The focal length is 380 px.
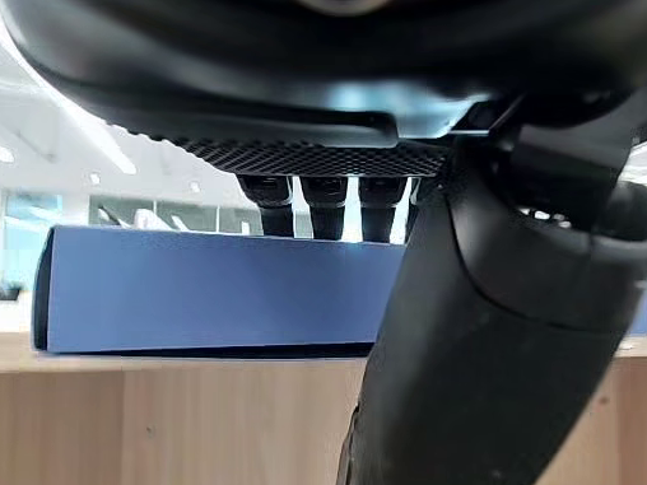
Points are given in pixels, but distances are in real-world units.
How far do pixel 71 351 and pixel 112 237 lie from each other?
3.2 centimetres

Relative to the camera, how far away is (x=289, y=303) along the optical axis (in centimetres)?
11.7

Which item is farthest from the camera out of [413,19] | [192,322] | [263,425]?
[263,425]

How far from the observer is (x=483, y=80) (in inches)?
2.13

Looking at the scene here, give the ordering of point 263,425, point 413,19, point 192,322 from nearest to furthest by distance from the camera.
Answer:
1. point 413,19
2. point 192,322
3. point 263,425

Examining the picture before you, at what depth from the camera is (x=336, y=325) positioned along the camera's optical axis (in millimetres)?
116

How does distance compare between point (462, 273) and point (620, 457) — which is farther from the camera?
point (620, 457)

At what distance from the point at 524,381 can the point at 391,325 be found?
0.086ft

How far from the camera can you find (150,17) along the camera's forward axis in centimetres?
5.3

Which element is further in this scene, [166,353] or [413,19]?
[166,353]

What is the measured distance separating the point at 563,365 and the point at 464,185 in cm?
3.4

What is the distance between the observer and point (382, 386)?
8.0cm

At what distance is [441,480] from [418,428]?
0.016 m

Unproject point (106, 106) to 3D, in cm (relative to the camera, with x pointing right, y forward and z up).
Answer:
(-3.4, 6.6, 2.2)

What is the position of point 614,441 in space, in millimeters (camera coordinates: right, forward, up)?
(319, 393, -219)

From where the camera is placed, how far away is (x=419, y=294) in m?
0.068

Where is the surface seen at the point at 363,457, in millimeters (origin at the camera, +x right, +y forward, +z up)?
(9, 89, -50)

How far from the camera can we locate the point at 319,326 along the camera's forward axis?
116 millimetres

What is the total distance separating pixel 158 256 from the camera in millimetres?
117

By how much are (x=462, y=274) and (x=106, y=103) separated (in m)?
0.062

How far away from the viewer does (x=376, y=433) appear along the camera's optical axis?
0.272 ft

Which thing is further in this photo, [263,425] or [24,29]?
[263,425]

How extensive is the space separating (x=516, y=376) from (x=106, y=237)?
0.113 metres
